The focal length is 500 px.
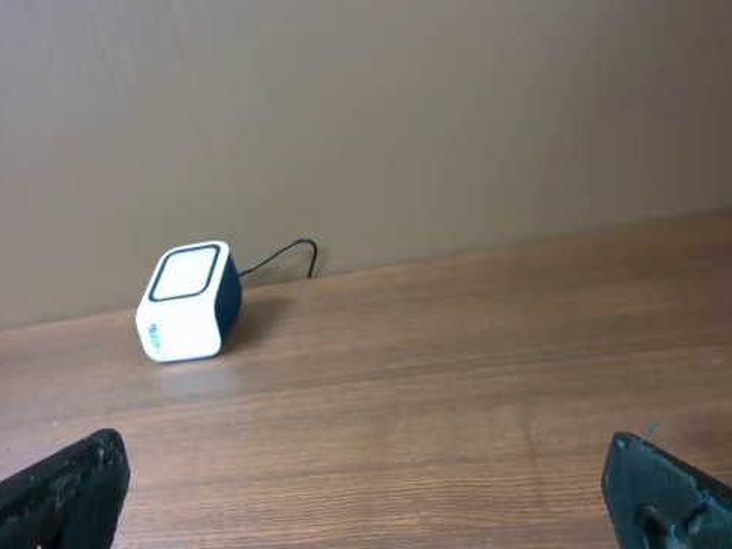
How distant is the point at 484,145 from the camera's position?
57.6cm

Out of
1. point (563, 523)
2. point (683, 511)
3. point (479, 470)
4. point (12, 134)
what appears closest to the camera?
point (683, 511)

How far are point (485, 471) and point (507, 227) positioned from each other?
1.197ft

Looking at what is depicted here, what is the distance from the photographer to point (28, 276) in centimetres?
68.6

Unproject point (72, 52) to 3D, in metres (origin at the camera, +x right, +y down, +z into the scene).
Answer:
(-0.334, -0.253, 0.557)

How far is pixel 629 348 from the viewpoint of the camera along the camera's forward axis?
399 millimetres

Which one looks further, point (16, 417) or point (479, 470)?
point (16, 417)

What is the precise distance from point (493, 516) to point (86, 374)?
462mm

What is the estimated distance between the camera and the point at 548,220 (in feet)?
2.004

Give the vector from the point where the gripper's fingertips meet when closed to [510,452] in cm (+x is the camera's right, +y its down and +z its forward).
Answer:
(9.7, 8.4, 23.5)

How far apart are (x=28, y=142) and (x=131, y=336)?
27.2 cm

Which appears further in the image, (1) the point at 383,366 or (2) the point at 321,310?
(2) the point at 321,310

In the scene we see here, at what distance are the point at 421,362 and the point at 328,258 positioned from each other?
0.252m

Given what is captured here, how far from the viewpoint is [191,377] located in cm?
49.6

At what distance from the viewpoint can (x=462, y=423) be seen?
0.364 meters

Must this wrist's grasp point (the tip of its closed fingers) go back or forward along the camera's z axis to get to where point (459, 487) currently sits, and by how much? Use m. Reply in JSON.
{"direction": "forward", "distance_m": 0.219}

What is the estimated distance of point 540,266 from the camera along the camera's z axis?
1.821 feet

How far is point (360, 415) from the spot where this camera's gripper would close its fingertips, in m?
0.308

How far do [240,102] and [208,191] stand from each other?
0.388 feet

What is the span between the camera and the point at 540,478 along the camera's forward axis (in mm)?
307

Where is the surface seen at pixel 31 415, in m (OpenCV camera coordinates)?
(-0.335, 0.141, 0.491)

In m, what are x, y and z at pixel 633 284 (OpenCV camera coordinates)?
(0.261, 0.010, 0.480)

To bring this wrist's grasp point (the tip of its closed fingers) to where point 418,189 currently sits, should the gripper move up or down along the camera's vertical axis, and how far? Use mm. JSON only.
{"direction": "up", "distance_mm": 138}

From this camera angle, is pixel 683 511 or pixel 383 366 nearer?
pixel 683 511

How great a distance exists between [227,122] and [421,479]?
1.482ft

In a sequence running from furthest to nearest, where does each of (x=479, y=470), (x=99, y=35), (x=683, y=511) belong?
(x=99, y=35)
(x=479, y=470)
(x=683, y=511)

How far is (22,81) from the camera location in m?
0.573
